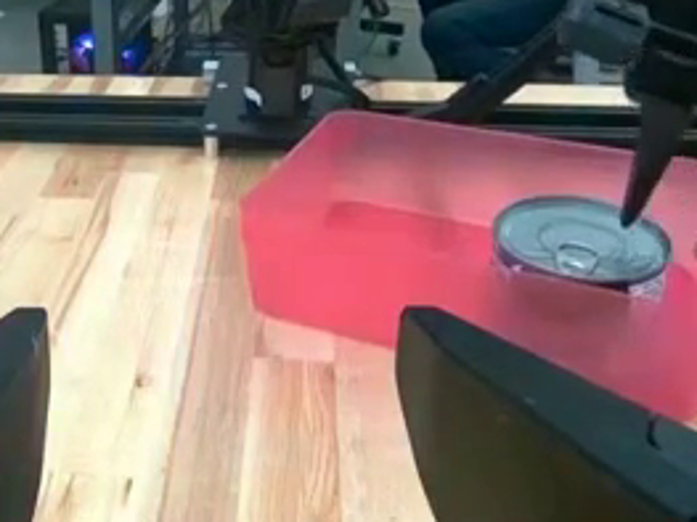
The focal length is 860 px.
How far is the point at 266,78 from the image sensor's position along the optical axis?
2.339ft

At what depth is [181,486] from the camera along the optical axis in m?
0.386

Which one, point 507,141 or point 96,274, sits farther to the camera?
point 507,141

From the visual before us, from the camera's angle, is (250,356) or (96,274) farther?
(96,274)

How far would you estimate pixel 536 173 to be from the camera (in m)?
0.612

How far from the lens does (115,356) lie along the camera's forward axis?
46.5 centimetres

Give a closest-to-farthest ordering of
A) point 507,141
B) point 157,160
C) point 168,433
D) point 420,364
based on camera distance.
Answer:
point 420,364 < point 168,433 < point 507,141 < point 157,160

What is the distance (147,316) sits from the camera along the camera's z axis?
1.645 feet

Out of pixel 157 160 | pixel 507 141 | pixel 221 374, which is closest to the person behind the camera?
pixel 221 374

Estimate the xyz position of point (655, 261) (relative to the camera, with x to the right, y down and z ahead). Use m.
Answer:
(0.146, -0.001, 0.461)

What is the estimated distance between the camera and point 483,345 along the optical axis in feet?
0.323

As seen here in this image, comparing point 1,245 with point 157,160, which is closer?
point 1,245

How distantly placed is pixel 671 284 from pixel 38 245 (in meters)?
0.381

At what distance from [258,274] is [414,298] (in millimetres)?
90

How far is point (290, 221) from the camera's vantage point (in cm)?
47.8

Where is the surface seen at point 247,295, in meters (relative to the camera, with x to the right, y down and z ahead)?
(-0.062, 0.021, 0.529)

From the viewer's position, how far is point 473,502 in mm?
94

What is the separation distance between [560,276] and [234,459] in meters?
0.180

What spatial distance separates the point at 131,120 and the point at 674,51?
0.461m

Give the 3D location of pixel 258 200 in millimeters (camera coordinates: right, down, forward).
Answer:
(-53, -35, 500)

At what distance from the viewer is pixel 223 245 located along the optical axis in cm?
58.3

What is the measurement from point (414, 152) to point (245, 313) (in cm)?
18.8

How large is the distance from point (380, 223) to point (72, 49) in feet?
6.679
